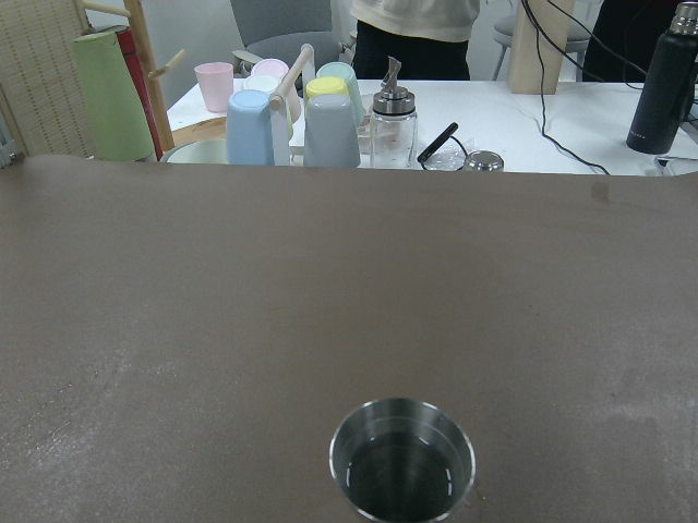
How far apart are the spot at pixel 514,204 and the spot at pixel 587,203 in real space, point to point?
About 7.5cm.
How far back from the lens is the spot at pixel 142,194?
About 54.7cm.
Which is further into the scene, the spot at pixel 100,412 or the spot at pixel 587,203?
The spot at pixel 587,203.
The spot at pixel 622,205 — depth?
About 51.3cm.
